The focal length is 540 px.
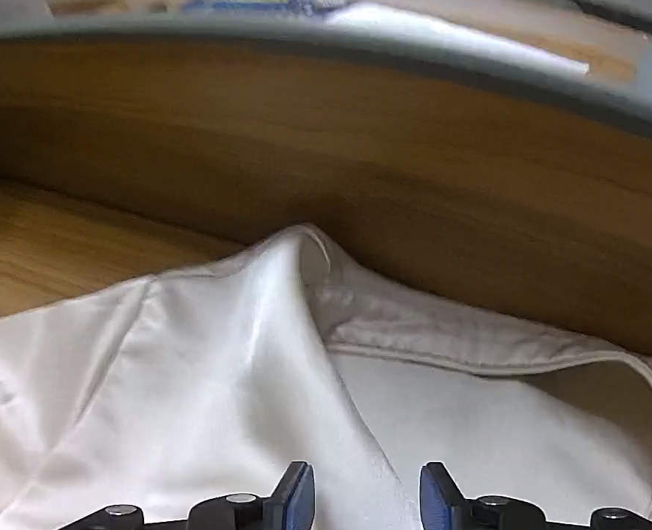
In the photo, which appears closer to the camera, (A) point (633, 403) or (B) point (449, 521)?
(B) point (449, 521)

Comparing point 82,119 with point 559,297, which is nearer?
point 559,297

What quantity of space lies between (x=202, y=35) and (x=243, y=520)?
240 mm

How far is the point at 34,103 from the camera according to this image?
1.152ft

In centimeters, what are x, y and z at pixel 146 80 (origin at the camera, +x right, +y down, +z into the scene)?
(-10.2, -10.7, 29.2)

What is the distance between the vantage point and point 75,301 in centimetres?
31.1

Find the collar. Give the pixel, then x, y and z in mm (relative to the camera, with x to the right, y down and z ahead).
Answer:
[455,350], at (63, 41, 262)

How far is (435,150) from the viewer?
0.24 metres

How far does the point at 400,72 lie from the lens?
225mm

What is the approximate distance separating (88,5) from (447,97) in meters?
0.23

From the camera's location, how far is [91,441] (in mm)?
251

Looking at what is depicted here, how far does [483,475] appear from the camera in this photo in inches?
8.78

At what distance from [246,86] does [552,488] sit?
239 mm

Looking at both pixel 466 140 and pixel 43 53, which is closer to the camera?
pixel 466 140

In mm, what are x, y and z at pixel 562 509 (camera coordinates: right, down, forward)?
(102, 104, 205)

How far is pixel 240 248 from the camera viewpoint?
339 millimetres

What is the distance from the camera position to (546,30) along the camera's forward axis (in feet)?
0.67

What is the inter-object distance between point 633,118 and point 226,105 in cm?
19.4
